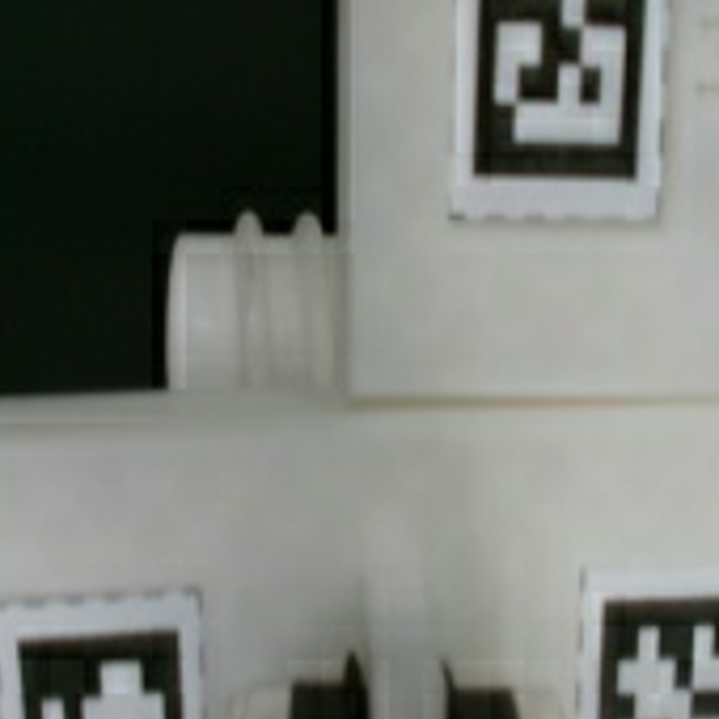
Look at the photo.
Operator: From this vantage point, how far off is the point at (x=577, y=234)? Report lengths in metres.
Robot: 0.080 metres.
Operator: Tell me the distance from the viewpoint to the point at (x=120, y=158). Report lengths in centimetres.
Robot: 13.2 centimetres.
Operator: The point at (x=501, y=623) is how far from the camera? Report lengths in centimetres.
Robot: 7.4 centimetres.
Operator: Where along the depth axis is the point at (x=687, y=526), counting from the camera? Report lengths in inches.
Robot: 2.9 inches.
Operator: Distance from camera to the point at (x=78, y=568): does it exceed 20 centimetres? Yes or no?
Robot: No.
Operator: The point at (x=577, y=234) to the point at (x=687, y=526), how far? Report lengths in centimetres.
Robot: 2.2 centimetres.
